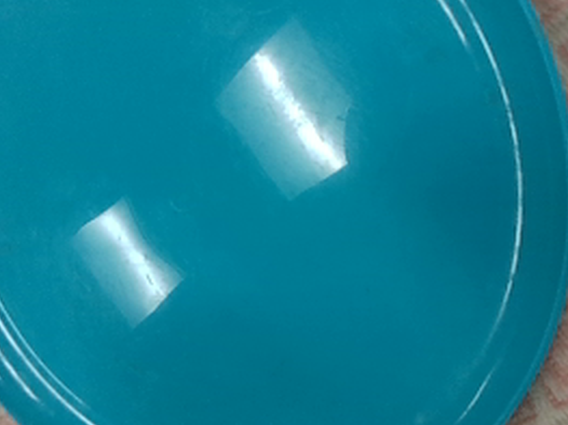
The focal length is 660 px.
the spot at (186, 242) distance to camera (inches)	7
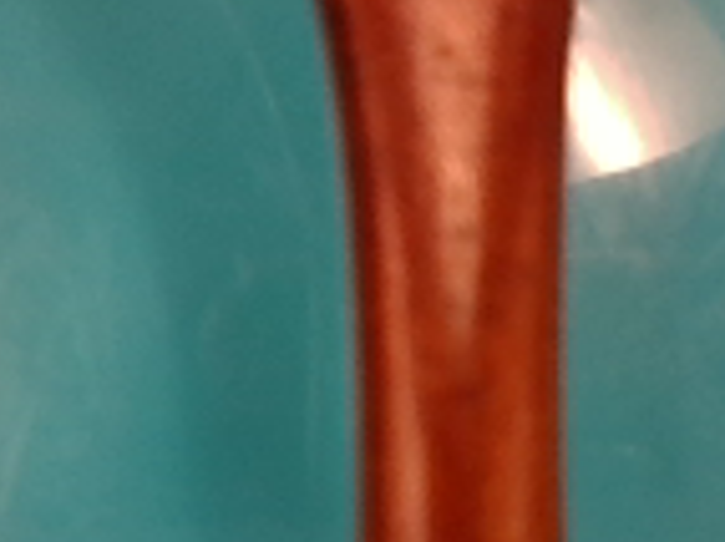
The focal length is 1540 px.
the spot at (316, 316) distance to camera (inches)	4
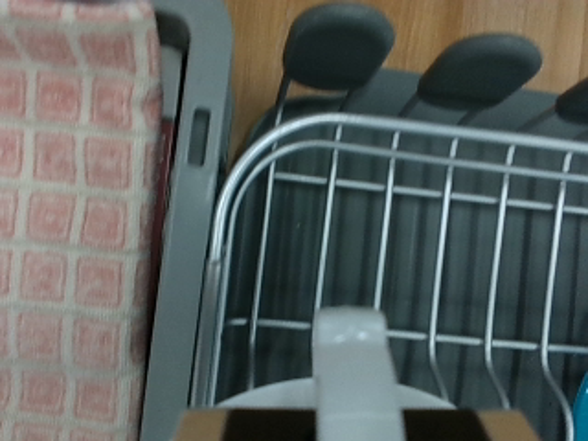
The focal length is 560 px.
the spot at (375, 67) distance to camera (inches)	9
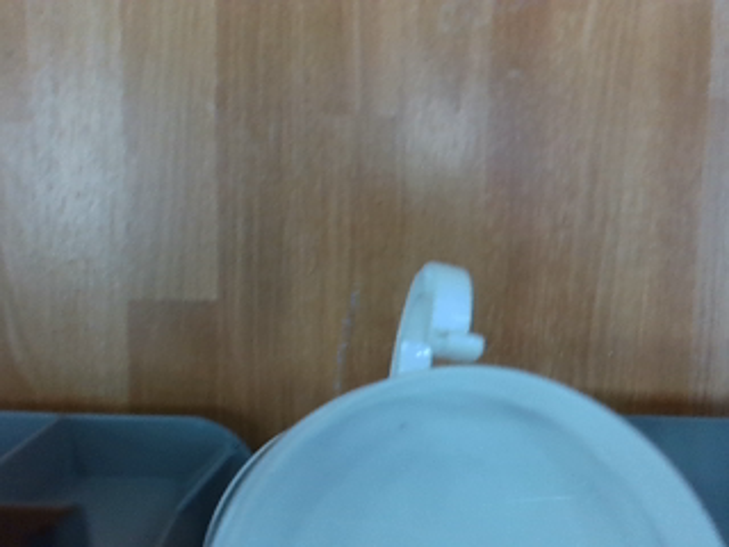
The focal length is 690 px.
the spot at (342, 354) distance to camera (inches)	9
